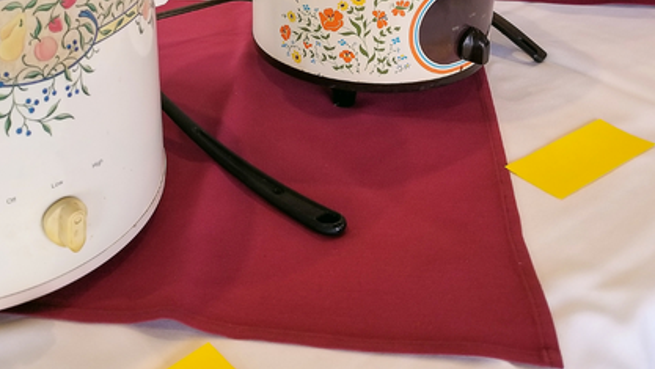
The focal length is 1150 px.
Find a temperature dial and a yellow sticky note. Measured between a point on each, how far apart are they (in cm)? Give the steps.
Temperature dial: at (66, 223), depth: about 78.5 cm
Yellow sticky note: at (578, 157), depth: about 101.9 cm
Offset in the image plane: about 41.0 cm
Depth offset = 101.9 - 78.5 = 23.4 cm
Distance = sqrt(offset in the image plane^2 + depth offset^2) = sqrt(41.0^2 + 23.4^2) = 47.2 cm
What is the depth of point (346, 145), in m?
1.022
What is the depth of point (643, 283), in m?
0.872
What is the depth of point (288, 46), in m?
1.056
